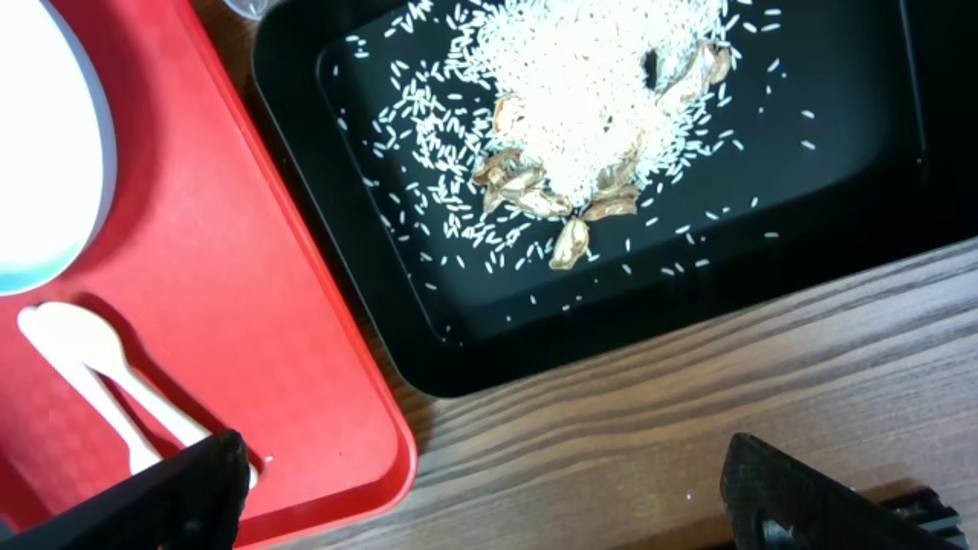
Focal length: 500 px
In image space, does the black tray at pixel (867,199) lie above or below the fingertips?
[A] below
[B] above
[B]
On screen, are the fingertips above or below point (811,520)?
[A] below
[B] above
[B]
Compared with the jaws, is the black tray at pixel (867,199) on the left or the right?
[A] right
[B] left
[A]
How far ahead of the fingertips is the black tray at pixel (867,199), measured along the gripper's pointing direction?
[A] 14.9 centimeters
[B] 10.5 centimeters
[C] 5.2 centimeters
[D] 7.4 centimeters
[A]
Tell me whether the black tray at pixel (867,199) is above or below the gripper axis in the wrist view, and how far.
0.9 centimeters up.
